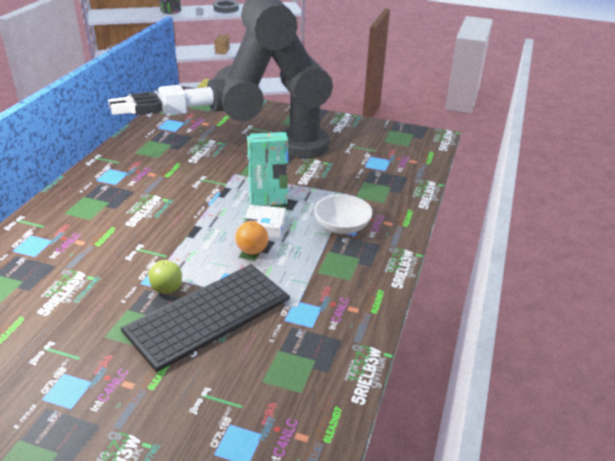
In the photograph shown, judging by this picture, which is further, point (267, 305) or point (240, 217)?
point (240, 217)

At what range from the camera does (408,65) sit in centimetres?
414.4

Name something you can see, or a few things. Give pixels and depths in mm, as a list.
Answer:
- bowl (342, 213): 1503 mm
- keyboard (203, 316): 1192 mm

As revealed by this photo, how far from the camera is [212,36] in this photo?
177.72 inches

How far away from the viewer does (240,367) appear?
1.116 metres

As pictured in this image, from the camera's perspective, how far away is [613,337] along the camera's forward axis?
215.8 centimetres

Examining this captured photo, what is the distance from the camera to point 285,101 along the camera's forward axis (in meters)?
3.646

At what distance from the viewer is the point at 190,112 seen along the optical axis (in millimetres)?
1941

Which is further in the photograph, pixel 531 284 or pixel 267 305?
pixel 531 284

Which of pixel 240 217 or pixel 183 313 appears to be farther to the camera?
pixel 240 217

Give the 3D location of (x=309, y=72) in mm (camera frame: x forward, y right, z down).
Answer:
(1591, 6, -399)

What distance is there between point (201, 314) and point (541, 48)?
13.260 feet

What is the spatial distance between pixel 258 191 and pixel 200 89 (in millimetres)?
312

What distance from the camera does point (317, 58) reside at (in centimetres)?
421.4

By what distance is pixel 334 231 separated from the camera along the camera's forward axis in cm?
142.0

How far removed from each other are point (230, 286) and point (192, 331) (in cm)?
13.9

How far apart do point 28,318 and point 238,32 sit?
3757 mm

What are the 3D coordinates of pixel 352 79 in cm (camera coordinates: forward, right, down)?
(393.6, 27.9, -94.5)
